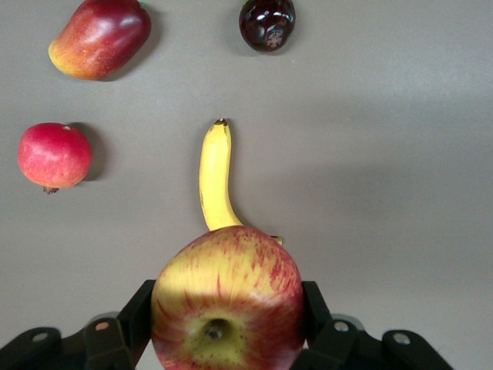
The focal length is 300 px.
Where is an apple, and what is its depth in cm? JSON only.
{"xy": [226, 298], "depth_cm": 11.5}
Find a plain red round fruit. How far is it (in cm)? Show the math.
Location: (54, 156)
Edges: (43, 122), (65, 187)
Span in the image = √((65 − 43)² + (187 − 122)²) = 69 px
Real span ≈ 7.8 cm
Depth = focal length × real span / span in the image = 300 × 7.8 / 69 = 33.9 cm
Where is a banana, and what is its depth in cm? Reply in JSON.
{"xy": [218, 211], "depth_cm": 38.4}
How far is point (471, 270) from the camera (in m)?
0.441
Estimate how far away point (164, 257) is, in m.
0.447
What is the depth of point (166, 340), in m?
0.123
